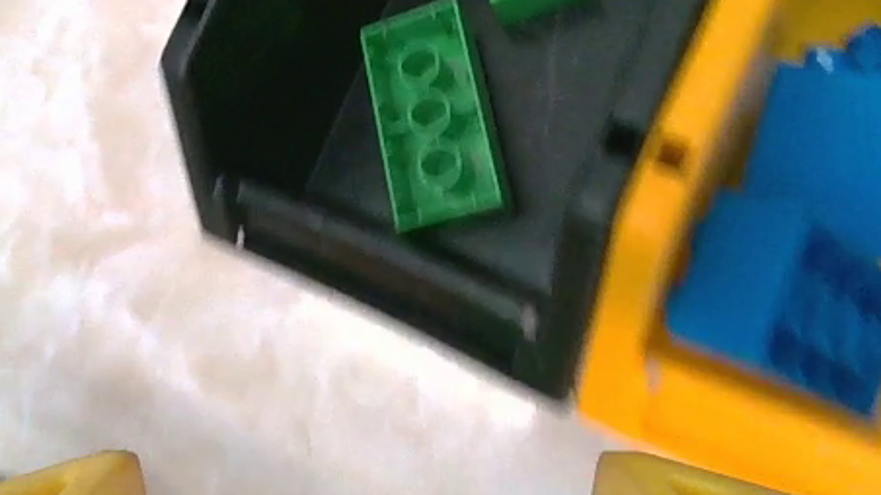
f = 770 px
If the black bin @ (384,281) were picked up and set down at the yellow-orange bin @ (718,437), it would have traveled across the image to the right.
In image terms, the vertical direction the black bin @ (384,281) must move to reach the yellow-orange bin @ (718,437) is down.
